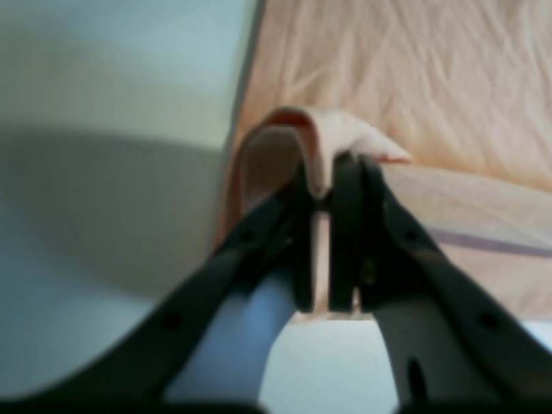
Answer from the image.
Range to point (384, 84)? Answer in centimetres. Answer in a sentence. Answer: The distance from the camera to point (384, 84) is 20.4 cm.
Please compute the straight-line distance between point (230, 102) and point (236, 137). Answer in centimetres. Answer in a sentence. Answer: Point (236, 137) lies at a distance from point (230, 102) of about 1.7 cm.
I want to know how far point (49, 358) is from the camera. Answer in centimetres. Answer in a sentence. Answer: The range from the camera to point (49, 358) is 14.0 cm.
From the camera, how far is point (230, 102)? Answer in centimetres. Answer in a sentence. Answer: Point (230, 102) is at a depth of 17.3 cm.
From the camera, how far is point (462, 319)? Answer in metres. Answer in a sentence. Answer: From the lens, point (462, 319) is about 0.060 m away.
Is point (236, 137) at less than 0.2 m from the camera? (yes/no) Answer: Yes.
